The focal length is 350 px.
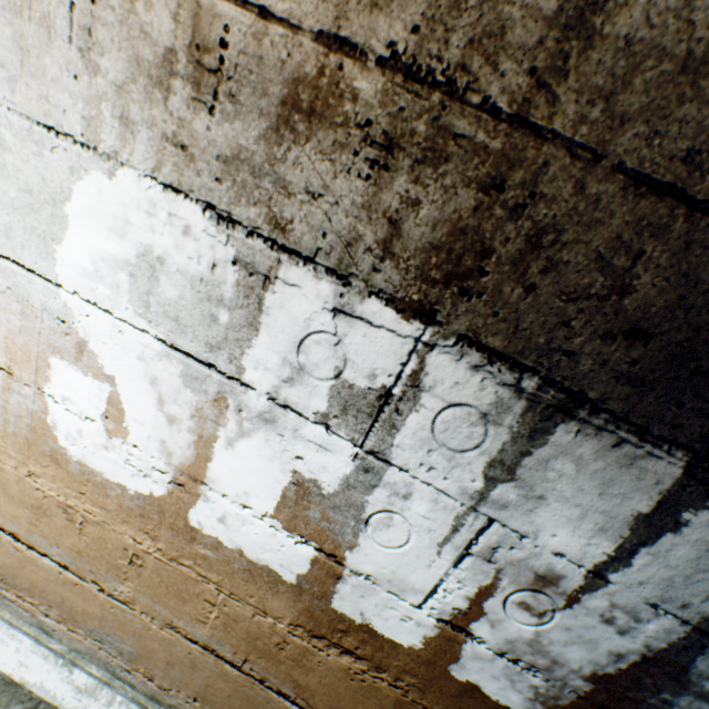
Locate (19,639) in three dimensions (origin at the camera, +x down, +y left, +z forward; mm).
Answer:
(1102, 1294, 1369)

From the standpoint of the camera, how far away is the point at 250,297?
76cm

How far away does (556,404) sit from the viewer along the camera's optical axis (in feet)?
2.24

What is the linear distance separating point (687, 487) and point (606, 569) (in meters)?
0.24

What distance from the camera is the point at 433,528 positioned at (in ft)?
2.72

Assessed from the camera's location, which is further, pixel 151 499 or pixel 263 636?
pixel 263 636

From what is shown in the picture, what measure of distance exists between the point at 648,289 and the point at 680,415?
0.81 feet

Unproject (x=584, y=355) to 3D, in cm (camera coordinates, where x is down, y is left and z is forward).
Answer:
(0, -42, 64)

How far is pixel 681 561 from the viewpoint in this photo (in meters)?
0.72

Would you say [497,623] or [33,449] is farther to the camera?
[33,449]

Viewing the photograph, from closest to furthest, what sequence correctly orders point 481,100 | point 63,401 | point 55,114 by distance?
point 481,100, point 55,114, point 63,401

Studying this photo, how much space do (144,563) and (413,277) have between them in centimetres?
119

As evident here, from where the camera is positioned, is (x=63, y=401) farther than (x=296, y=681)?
No

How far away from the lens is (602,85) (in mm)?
505

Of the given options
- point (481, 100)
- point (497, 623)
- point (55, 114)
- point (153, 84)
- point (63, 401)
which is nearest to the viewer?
point (481, 100)

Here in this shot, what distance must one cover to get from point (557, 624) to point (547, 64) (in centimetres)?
111

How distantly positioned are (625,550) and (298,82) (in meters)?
1.10

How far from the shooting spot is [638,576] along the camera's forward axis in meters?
0.75

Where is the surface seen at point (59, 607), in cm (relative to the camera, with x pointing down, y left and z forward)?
(93, 108, 130)

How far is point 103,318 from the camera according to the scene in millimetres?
866

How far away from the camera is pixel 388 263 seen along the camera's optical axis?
0.67m

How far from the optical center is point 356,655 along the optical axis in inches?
39.9

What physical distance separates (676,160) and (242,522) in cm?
116
